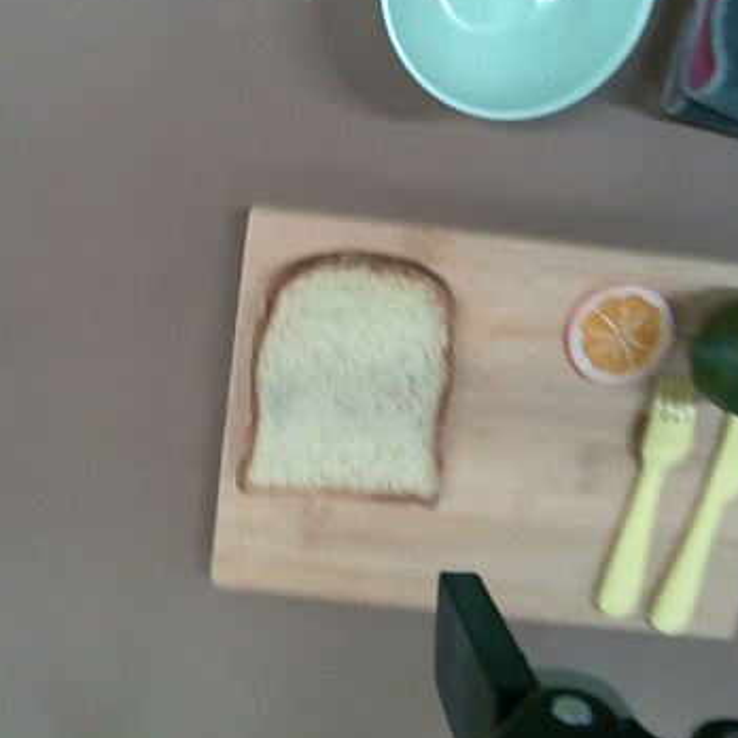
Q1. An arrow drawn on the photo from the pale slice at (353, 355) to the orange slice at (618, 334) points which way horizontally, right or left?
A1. right

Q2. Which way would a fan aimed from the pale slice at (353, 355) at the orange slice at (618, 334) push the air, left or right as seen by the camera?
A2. right

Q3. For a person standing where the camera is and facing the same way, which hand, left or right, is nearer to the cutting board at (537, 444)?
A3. right

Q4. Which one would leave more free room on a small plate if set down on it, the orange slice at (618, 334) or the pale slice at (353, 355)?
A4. the orange slice

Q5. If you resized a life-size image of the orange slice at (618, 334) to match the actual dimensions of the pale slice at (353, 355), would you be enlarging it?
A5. yes

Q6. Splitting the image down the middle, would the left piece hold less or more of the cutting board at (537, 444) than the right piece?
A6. less

